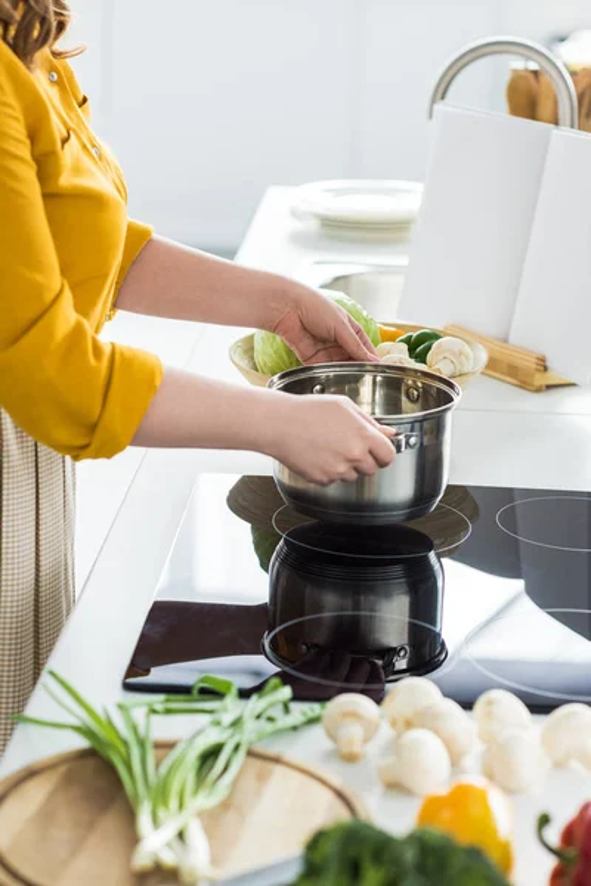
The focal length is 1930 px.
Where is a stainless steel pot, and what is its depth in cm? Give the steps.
Position in the image: (411, 442)
Edges: (350, 522), (405, 366)
Apparent span = sqrt((405 - 350)^2 + (522 - 366)^2) = 165 px
Actual span ≈ 17.2 cm
Distance from the camera = focal length * actual span / apparent span = 1930 * 17.2 / 165 = 201.2 cm
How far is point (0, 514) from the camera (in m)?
2.089
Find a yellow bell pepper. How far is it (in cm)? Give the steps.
Position in the image: (473, 818)
Edges: (433, 795), (511, 846)
Apparent span = sqrt((511 - 433)^2 + (846 - 795)^2) = 93 px
Actual span ≈ 7.2 cm
Distance from the camera = focal length * actual span / apparent span = 1930 * 7.2 / 93 = 149.4 cm
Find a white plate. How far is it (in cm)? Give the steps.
Position in the image: (359, 203)
Edges: (293, 203), (420, 203)
Apparent span = 420 - 293 = 127 px
Actual span ≈ 23.9 cm
Distance from the camera = focal length * actual span / apparent span = 1930 * 23.9 / 127 = 363.2 cm
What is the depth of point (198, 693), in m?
1.772
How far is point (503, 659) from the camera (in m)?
1.854
